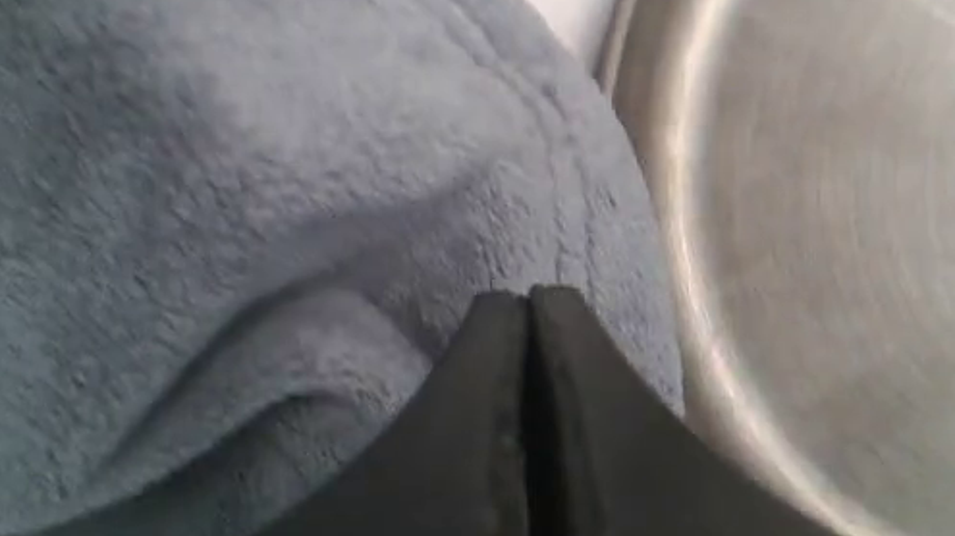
Input: side-to-side offset of the towel located at (195, 74) from fingertips
Use millimeters. Format: JSON Positive means right.
Output: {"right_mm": -48}
Input: What's the forward offset of the towel located at (195, 74) from the fingertips along the tool axis, in millimeters? Format: JSON
Output: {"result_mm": 32}
Input: Sideways adjustment for the plate located at (871, 166), in millimeters? Format: JSON Positive means right.
Output: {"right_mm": 76}
